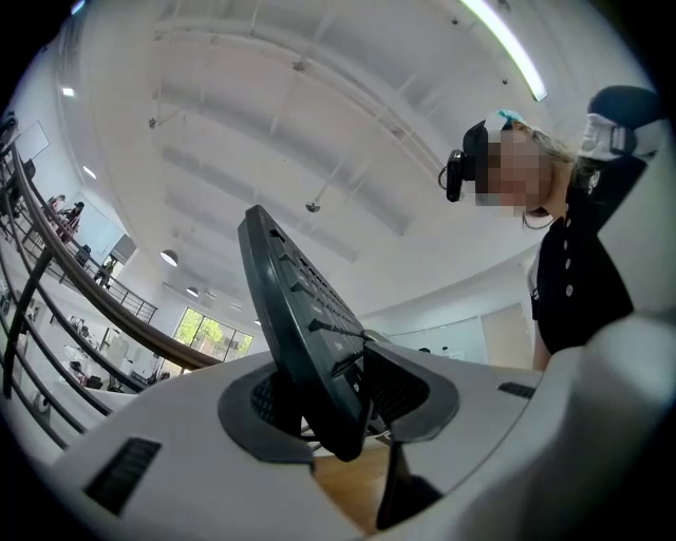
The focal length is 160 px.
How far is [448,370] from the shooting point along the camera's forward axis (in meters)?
0.06

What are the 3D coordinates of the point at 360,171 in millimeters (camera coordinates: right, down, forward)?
(329, -1396, 2095)

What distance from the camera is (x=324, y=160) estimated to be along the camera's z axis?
2.02m

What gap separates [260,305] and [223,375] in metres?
0.04

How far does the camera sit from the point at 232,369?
0.223 feet

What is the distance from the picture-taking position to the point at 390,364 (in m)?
0.08

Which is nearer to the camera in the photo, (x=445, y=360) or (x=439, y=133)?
(x=445, y=360)

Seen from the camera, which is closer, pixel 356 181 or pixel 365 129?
pixel 365 129

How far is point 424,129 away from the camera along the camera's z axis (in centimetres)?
139.4

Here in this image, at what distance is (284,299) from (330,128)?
242.6cm

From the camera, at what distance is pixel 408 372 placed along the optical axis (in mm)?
67

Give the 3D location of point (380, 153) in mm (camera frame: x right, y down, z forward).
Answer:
(577, -1543, 1846)

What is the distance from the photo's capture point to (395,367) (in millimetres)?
75

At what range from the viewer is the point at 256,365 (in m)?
0.07

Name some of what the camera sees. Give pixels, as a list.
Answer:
- keyboard (301,318)

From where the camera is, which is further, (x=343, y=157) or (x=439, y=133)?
(x=343, y=157)

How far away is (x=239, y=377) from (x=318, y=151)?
8.316ft

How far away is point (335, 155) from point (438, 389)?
2510mm
